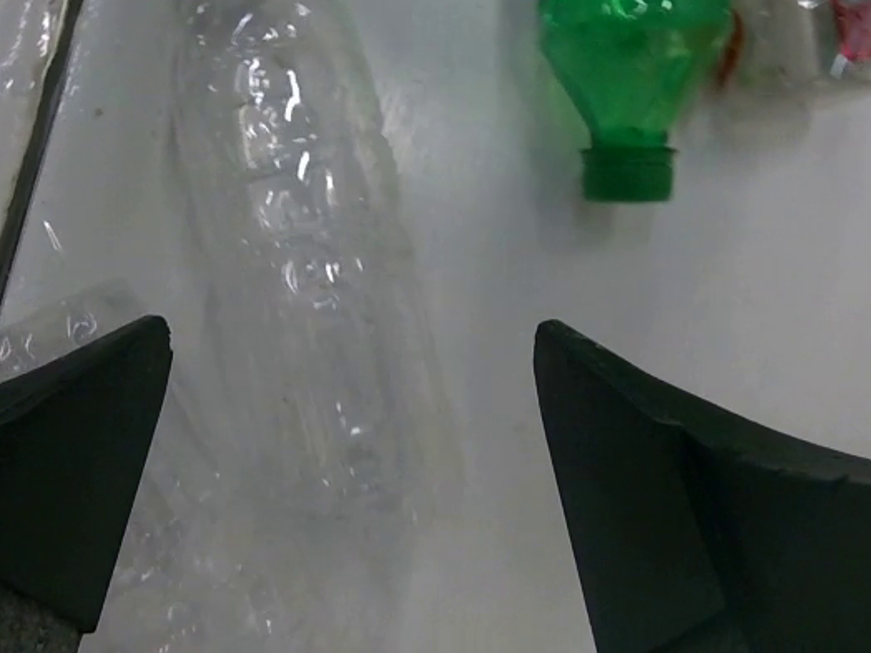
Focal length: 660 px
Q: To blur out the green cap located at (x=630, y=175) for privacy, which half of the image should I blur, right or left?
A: right
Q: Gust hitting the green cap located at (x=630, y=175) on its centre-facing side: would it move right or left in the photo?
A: right
